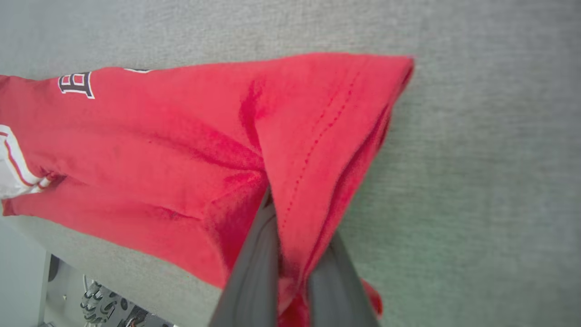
### Say the depth of point (411, 286). Answer in cm. Digits only.
10.4

### In terms of distance to the camera, which is greater: point (161, 167) or point (514, 157)?
point (161, 167)

### Depth of point (527, 72) from the viewer? Answer in cm. Digits only.
9.0

### Where along the depth axis is point (522, 304), counting from the camera? Answer in cm. Digits only.
8.9

### How far back from the lens is point (148, 150)? Answer in cm. Digits only.
15.5

